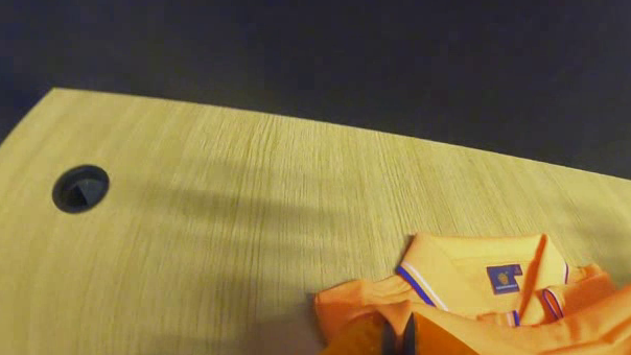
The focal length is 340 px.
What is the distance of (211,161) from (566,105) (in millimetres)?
387

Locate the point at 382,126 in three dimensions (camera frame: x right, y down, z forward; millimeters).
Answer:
(72, -63, 355)

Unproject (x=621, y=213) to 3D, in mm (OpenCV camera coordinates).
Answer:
(435, 65, 332)

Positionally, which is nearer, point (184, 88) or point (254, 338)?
point (254, 338)

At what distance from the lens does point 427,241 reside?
24.5cm

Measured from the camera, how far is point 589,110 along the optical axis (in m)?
0.296

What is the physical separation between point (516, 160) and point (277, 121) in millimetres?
304

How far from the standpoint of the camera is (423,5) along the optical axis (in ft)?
0.764

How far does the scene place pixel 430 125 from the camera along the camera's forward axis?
0.349 meters

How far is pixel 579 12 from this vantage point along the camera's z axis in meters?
0.198

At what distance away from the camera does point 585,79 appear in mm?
262

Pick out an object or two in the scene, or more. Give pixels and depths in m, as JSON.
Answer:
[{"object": "collar", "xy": [483, 275], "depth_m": 0.230}, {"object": "orange polo shirt", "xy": [565, 342], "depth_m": 0.165}, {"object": "wooden table", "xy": [168, 238], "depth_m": 0.225}]

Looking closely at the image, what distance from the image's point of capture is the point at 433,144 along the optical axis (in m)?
0.364

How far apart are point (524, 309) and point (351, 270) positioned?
145 millimetres

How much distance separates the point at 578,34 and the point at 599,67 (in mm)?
62

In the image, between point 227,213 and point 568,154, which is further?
point 568,154

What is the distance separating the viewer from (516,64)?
265 mm

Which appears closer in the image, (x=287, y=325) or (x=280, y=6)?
(x=287, y=325)
